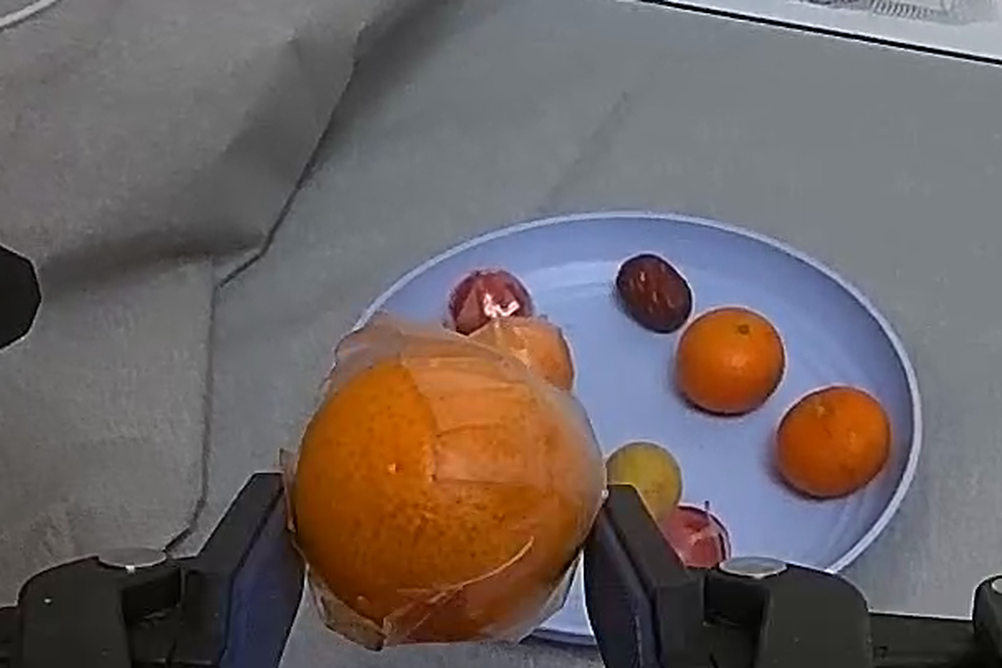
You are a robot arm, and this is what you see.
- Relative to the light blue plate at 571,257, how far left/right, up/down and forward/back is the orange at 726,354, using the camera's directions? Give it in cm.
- right: 4.6 cm; down: 3.1 cm; back: 6.8 cm
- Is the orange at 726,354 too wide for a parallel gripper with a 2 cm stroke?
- yes
